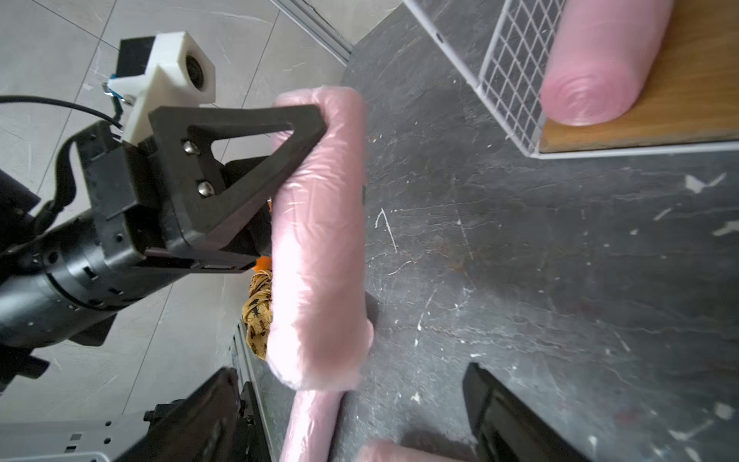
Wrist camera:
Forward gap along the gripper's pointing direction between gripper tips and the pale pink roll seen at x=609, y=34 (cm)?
9.2 centimetres.
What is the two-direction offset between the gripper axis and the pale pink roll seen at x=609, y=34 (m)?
Right 0.123 metres; up 0.112 metres.
